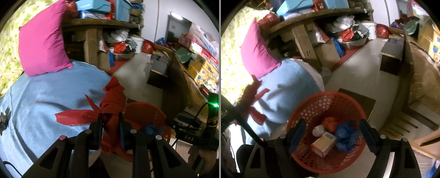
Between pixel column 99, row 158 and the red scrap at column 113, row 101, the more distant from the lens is pixel column 99, row 158.
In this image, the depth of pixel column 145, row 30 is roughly 148.3cm.
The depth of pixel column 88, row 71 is 35.2cm.
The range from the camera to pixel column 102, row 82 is 32.3cm.
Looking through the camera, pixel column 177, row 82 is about 40.6cm away.
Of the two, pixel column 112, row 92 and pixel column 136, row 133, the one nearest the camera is pixel column 136, row 133.
